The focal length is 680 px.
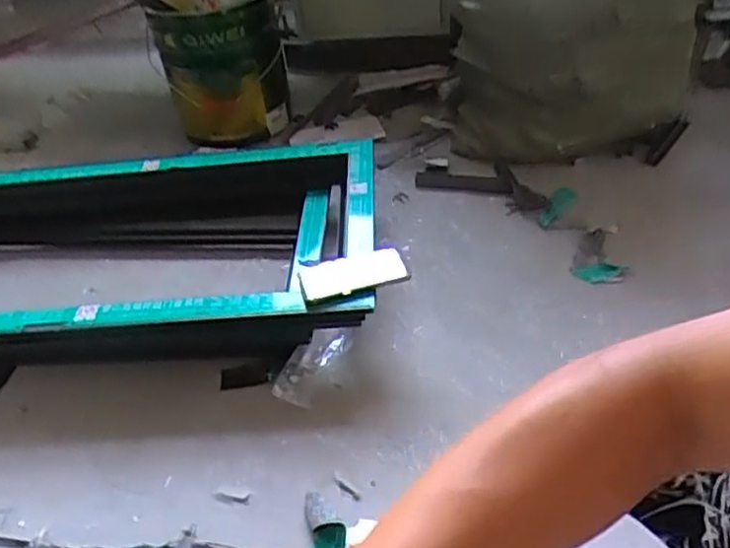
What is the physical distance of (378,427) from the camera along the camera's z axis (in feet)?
3.261

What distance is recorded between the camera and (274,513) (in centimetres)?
90.7

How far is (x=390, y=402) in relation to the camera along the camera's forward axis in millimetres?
1022

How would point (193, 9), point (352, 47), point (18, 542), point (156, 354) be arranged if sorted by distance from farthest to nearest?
1. point (352, 47)
2. point (193, 9)
3. point (156, 354)
4. point (18, 542)

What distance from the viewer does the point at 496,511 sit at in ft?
0.990

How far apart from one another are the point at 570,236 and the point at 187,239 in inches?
28.96

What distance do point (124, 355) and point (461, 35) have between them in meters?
0.872

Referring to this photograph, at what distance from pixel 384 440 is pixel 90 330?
18.52 inches

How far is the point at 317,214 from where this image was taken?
127.3 centimetres

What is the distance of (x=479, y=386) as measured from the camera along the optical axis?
3.389 feet

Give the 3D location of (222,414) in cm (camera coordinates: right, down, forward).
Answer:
(-21.8, 21.5, 104.3)

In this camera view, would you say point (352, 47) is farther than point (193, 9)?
Yes

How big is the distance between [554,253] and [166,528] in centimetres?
76.4

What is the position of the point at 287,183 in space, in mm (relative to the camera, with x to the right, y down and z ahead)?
(-153, -177, 1340)

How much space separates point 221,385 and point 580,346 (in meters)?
0.570

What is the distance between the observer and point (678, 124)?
1428mm

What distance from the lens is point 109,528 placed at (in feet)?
2.946

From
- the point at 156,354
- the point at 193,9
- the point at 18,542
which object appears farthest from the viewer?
the point at 193,9

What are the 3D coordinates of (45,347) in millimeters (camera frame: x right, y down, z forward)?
(-507, 117, 1080)

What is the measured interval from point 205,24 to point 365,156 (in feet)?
1.451

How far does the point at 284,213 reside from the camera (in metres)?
1.400

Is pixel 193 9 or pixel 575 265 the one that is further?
pixel 193 9

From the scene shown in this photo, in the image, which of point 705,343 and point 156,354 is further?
point 156,354
